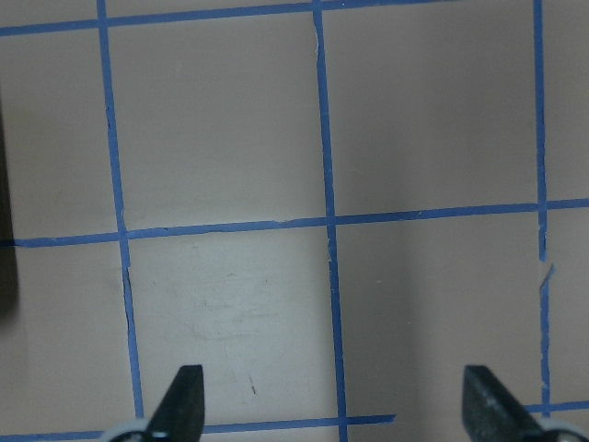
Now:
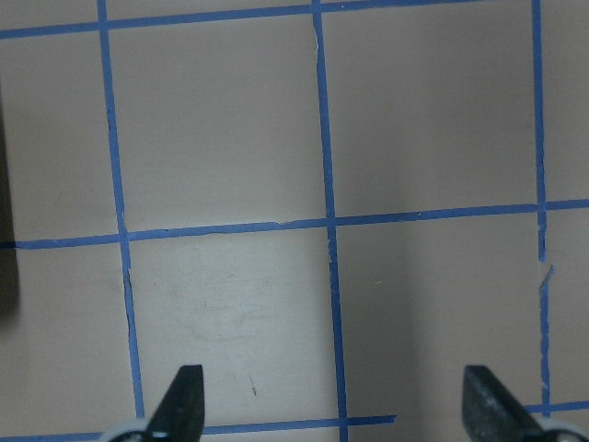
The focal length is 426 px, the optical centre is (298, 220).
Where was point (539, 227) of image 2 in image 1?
[540, 227]
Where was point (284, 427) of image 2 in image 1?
[284, 426]
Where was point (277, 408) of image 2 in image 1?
[276, 407]
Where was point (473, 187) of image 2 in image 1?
[473, 186]
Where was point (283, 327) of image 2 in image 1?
[283, 326]
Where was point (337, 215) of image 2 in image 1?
[337, 214]
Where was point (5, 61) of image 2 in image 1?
[5, 58]
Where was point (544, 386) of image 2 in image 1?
[544, 385]
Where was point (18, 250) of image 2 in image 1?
[17, 248]
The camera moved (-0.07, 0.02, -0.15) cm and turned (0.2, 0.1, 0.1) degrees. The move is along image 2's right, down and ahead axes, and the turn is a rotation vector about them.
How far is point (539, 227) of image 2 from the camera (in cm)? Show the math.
In image 1: (540, 227)
Lens distortion: small
Corrected for the turn = (540, 227) rotated by (-0.2, -0.1, -0.1) degrees = (539, 228)
Disparity in y = 228 - 227 = 1 px, too small to triangulate
Depth ≈ 48.5 cm
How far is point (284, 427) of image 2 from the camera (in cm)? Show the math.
In image 1: (284, 426)
Lens distortion: small
Corrected for the turn = (284, 426) rotated by (-0.2, -0.1, -0.1) degrees = (284, 428)
Disparity in y = 428 - 427 = 1 px, too small to triangulate
Depth ≈ 50.3 cm
